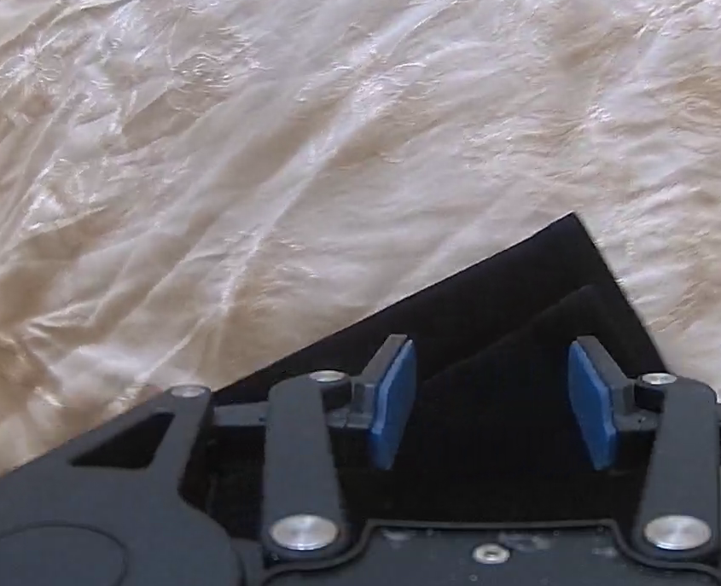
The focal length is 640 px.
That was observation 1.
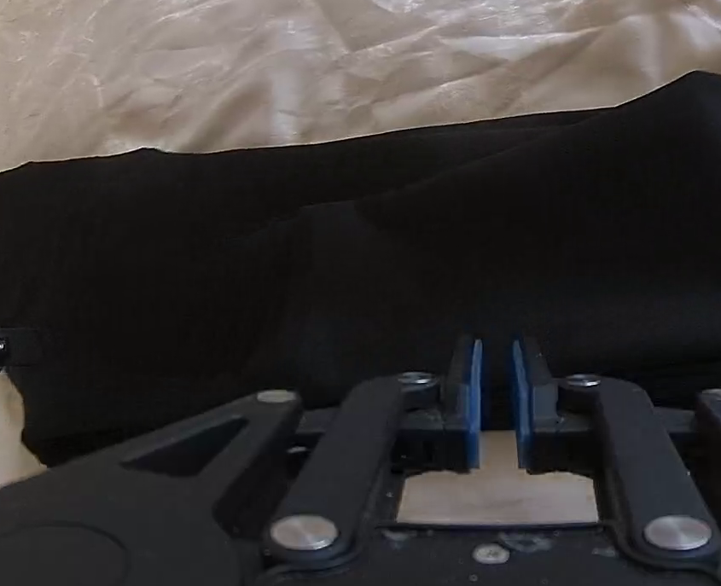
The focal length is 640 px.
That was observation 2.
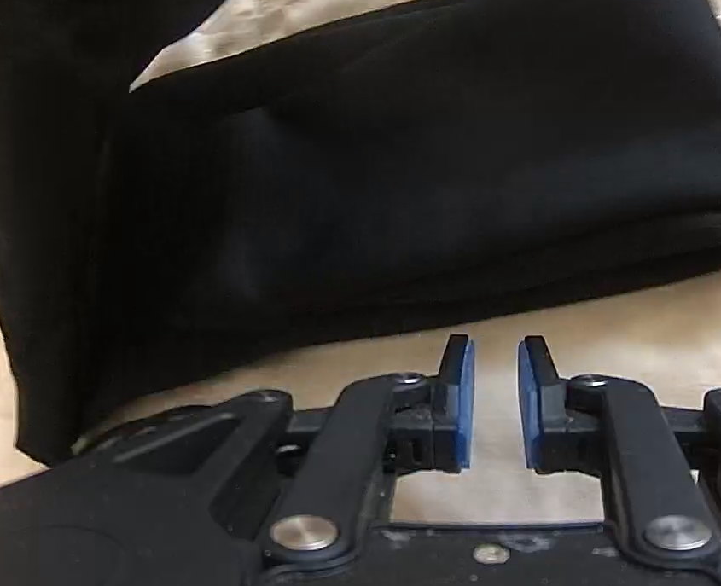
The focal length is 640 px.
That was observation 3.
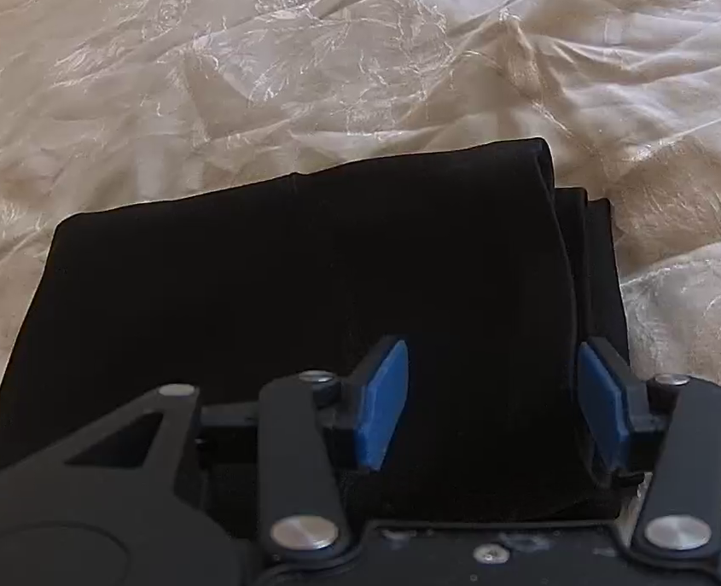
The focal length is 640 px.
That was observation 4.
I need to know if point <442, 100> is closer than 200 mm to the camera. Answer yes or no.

no

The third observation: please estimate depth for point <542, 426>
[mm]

95

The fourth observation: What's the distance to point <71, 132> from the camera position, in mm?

435

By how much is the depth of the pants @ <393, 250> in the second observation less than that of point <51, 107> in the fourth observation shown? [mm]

196

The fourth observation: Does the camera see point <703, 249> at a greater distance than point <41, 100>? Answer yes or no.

no

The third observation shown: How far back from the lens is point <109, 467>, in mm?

73

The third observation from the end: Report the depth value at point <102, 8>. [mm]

586

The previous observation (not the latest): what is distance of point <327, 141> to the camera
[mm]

247

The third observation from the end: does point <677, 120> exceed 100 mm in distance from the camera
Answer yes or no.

yes

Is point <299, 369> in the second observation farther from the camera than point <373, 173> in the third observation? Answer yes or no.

yes

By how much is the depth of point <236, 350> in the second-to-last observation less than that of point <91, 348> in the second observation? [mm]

113

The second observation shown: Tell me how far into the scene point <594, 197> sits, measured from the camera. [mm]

232

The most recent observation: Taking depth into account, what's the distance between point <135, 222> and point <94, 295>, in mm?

45

